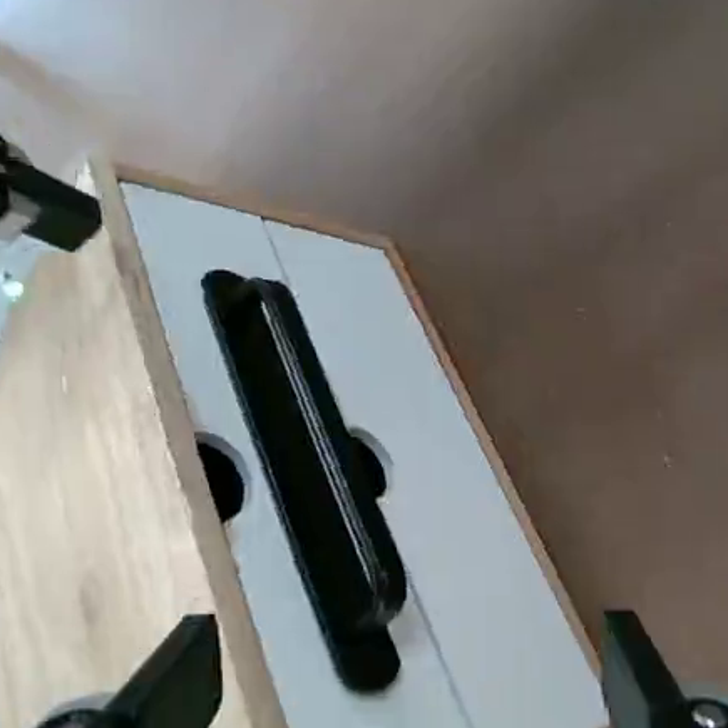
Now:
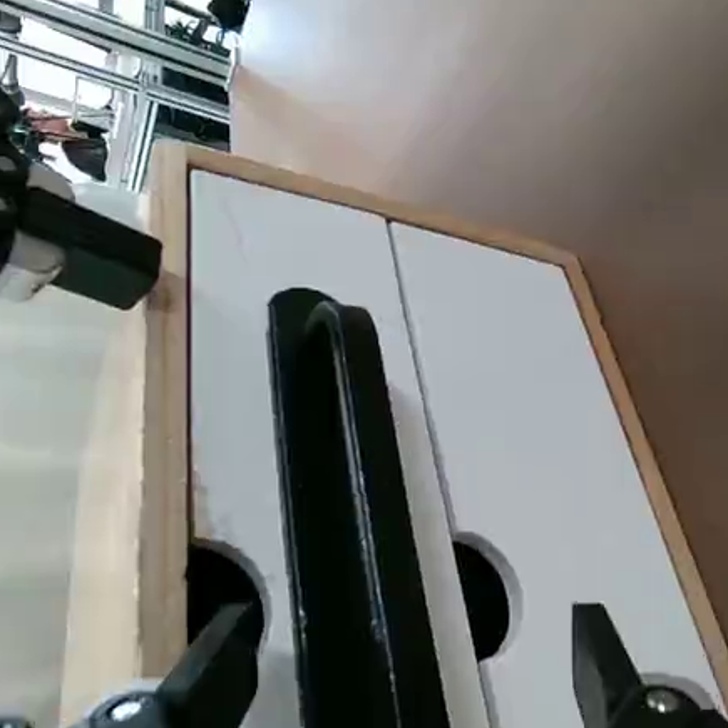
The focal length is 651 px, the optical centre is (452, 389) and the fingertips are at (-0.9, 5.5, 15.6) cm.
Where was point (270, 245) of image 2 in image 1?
[188, 238]
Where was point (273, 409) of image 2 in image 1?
[222, 353]
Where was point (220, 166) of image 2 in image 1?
[139, 178]
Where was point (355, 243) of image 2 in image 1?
[242, 235]
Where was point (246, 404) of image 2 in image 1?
[203, 349]
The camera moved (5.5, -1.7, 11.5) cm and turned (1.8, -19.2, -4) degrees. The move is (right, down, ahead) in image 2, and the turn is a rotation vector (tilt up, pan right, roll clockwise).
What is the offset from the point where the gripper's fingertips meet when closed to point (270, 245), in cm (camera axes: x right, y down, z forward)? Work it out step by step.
In image 1: (188, 238)
Lens distortion: small
Without the rotation = (188, 238) rotated by (-1.8, 19.2, 4) degrees = (429, 260)
Parallax in x = 429 − 270 = 159 px
Pixels from centre = 429 − 452 = -23 px
Depth = (focal length × move right − pixels from centre × move ahead) ÷ parallax = (651 × 5.5 − (-23) × 11.5) ÷ 159 = (3580.5 − (-264.5)) ÷ 159 = 3845 ÷ 159 = 24.2 cm
Right of the camera = (x − centre x) × depth ÷ focal length = (270 − 452) × 24.2 ÷ 651 = -6.8 cm
Down from the camera = (y − centre y) × depth ÷ focal length = (245 − 389) × 24.2 ÷ 651 = -5.4 cm
From the fingertips = (right, down, depth) − fingertips = (-6.8, -5.4, 24.2) − (-0.9, 5.5, 15.6) = (-5.9, -10.9, 8.6) cm
Between the fingers? no
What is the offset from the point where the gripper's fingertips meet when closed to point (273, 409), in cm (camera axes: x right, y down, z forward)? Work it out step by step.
In image 1: (222, 353)
Lens distortion: small
Without the rotation = (222, 353) rotated by (-1.8, 19.2, 4) degrees = (451, 367)
Parallax in x = 451 − 273 = 178 px
Pixels from centre = 451 − 452 = -1 px
Depth = (focal length × move right − pixels from centre × move ahead) ÷ parallax = (651 × 5.5 − (-1) × 11.5) ÷ 178 = (3580.5 − (-11.5)) ÷ 178 = 3592 ÷ 178 = 20.2 cm
Right of the camera = (x − centre x) × depth ÷ focal length = (273 − 452) × 20.2 ÷ 651 = -5.6 cm
Down from the camera = (y − centre y) × depth ÷ focal length = (409 − 389) × 20.2 ÷ 651 = 0.6 cm
From the fingertips = (right, down, depth) − fingertips = (-5.6, 0.6, 20.2) − (-0.9, 5.5, 15.6) = (-4.7, -4.9, 4.6) cm
Between the fingers? no
